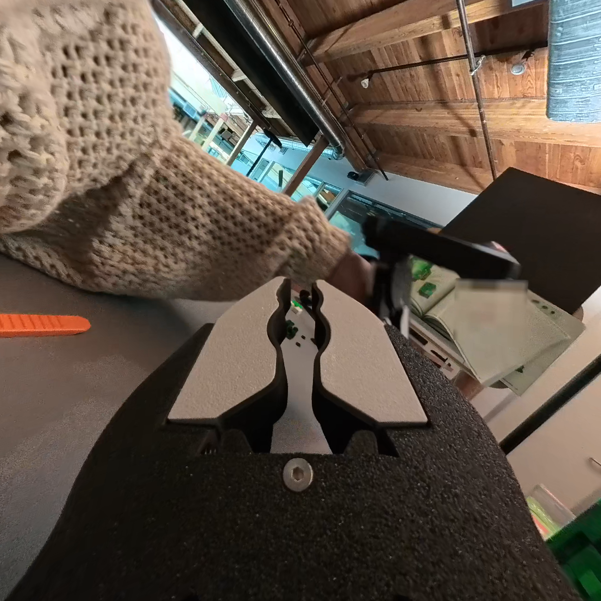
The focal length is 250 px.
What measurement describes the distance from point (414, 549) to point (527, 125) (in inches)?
155.04

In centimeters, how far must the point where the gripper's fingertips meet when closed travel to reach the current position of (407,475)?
10.6

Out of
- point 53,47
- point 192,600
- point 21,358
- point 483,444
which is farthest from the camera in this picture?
point 21,358

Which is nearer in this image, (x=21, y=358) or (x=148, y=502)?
(x=148, y=502)

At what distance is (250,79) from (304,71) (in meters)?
0.941

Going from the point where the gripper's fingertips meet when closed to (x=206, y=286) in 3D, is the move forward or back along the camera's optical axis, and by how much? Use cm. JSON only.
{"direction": "forward", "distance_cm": 9.8}

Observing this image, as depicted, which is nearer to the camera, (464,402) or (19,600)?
(19,600)

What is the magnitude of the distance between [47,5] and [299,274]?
0.654 feet

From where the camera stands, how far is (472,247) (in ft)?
0.641

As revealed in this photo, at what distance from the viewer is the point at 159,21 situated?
4.649 meters

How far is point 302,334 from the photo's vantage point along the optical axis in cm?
51.7

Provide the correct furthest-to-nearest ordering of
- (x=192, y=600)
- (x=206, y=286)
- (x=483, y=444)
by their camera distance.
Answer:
(x=206, y=286) → (x=483, y=444) → (x=192, y=600)

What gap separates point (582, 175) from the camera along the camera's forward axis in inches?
118.66

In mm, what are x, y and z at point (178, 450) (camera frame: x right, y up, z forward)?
(-27, -34, 57)

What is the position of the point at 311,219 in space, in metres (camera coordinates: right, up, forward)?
(0.010, 0.072, 0.224)

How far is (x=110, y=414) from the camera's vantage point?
0.150 metres

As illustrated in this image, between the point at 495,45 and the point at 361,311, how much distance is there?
3969 millimetres

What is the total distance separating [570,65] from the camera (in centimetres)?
151.0

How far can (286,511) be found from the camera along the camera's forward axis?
45mm

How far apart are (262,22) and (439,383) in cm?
541.8

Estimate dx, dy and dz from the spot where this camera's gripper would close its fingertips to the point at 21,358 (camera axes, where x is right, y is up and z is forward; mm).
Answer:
(-159, -43, 0)

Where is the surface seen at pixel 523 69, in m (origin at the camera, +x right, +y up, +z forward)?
(2.016, 2.092, 2.282)

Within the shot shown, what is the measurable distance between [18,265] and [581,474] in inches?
163.31

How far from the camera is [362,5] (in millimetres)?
3073

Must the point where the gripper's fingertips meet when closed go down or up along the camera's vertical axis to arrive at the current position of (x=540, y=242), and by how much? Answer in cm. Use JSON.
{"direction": "up", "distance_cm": 10.9}

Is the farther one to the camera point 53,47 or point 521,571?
point 53,47

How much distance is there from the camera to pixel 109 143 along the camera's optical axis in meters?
0.166
